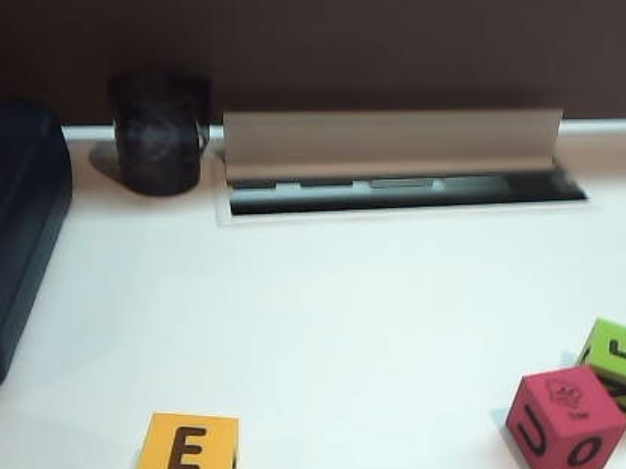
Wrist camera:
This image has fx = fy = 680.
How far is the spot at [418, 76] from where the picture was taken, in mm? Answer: About 725 mm
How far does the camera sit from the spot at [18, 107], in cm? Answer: About 60 cm
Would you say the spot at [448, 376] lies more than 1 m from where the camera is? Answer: No
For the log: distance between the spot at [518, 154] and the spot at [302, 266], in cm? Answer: About 32 cm
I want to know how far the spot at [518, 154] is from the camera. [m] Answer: About 0.77 m
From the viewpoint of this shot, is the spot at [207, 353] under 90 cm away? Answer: Yes
